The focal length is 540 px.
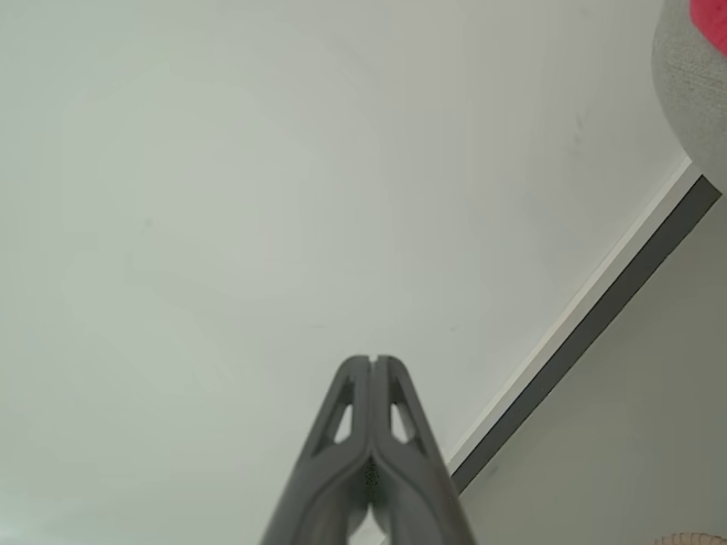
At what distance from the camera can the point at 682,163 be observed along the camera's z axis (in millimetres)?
634

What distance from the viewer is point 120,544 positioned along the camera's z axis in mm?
913

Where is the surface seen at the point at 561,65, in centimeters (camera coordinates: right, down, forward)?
(20.8, -21.7, 58.3)

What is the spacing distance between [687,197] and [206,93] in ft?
1.849

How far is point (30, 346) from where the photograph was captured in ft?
2.366

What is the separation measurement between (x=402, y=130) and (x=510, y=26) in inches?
5.80

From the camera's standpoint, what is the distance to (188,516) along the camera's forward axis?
887 millimetres

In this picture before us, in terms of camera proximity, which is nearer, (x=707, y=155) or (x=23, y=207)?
(x=707, y=155)

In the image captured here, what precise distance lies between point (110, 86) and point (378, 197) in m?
0.304

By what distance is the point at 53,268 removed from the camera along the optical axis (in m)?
0.673

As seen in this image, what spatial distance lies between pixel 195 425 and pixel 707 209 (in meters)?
0.760

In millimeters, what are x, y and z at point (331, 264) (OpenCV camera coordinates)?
(-42, -9, 680)

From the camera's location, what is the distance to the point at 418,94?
0.593 meters

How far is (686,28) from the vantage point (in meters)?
0.312

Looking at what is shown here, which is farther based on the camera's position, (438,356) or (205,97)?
(438,356)

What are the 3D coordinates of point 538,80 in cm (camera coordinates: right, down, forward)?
(18.6, -20.4, 59.1)

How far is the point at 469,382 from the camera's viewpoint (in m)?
0.772

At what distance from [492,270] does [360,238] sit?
0.578 feet

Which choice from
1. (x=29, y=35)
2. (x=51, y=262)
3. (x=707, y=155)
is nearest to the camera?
(x=707, y=155)

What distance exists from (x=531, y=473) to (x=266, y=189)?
0.544 m

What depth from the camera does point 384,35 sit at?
56.8cm

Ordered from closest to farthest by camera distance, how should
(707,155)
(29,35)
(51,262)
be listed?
(707,155)
(29,35)
(51,262)

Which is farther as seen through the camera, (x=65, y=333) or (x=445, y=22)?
(x=65, y=333)
